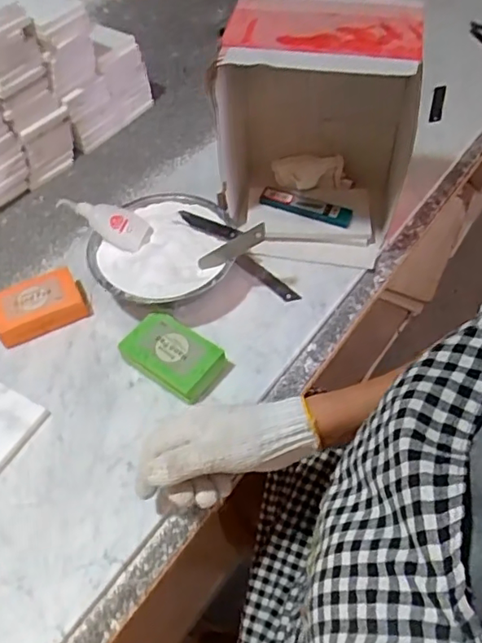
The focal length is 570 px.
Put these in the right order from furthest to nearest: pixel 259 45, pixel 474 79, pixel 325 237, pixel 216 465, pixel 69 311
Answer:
pixel 474 79
pixel 325 237
pixel 69 311
pixel 259 45
pixel 216 465

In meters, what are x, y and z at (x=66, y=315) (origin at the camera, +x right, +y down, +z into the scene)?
(-0.192, -0.006, 0.628)

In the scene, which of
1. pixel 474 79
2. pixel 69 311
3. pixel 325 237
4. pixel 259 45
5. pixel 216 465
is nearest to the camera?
pixel 216 465

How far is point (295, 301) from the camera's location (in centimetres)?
64.2

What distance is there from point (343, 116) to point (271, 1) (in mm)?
158

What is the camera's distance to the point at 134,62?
0.85 m

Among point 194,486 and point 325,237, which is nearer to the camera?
point 194,486

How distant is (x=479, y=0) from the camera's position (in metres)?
1.06

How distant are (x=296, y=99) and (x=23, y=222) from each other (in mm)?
392

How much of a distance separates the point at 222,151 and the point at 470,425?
430 millimetres

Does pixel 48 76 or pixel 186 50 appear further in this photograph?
pixel 186 50

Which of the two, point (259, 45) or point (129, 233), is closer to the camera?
point (259, 45)

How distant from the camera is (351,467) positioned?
0.33 metres

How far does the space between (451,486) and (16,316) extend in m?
0.50

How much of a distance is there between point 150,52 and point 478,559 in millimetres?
995

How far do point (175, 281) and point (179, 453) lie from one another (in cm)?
21.9

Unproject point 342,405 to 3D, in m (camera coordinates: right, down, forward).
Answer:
(0.083, 0.069, 0.467)

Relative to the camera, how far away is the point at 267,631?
55.6cm

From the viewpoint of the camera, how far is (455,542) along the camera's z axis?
0.22 meters

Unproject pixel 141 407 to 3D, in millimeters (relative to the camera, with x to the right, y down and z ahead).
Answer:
(-100, 85, 573)

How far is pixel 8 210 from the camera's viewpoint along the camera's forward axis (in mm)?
776

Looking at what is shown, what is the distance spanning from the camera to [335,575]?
277 mm

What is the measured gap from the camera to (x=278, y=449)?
452 mm
